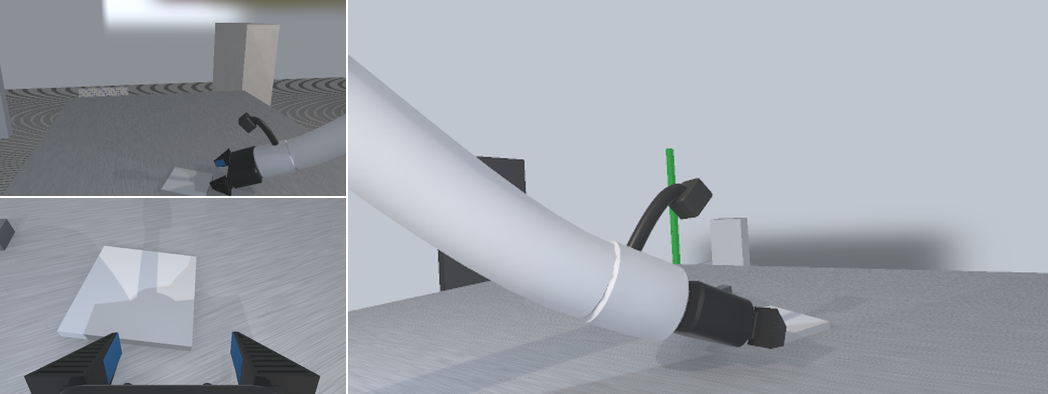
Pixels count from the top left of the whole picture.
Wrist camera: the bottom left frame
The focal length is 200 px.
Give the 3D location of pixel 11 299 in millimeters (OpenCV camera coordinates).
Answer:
(-133, 2, 172)

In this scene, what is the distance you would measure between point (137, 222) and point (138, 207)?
0.040 m

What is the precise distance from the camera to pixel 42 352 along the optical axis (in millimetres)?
147

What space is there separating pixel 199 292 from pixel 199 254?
0.053m

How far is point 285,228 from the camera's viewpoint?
0.258 metres

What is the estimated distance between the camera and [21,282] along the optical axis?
0.182 m

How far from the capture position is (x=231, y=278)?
7.77 inches

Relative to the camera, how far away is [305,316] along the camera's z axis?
17.4cm

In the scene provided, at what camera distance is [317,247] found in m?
0.235

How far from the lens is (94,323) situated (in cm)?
15.3

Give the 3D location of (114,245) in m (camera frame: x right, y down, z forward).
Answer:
(-0.065, -0.057, 0.219)

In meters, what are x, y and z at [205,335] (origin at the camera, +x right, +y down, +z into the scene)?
(0.026, 0.031, 0.159)

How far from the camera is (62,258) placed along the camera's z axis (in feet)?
0.664

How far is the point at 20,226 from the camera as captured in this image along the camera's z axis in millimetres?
229
